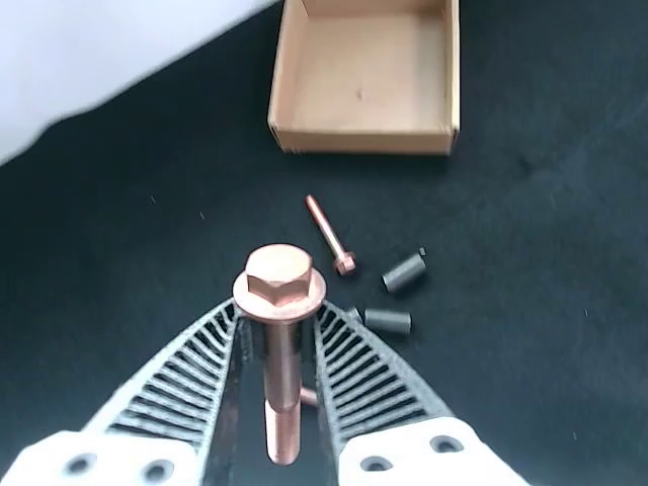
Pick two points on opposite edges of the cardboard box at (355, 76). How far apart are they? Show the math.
True size: about 16.7 cm
Opposite edges: (273, 76), (459, 76)
Size in the image = 459 - 273 = 186 px
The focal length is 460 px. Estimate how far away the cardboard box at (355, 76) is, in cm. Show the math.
Depth = focal length * true size / size in the image = 460 * 16.7 / 186 = 41.3 cm
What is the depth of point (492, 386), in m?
0.344
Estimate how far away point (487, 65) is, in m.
0.454
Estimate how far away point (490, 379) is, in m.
0.346
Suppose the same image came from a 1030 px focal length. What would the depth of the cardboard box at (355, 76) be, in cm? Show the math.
Depth = focal length * true size / size in the image = 1030 * 16.7 / 186 = 92.5 cm
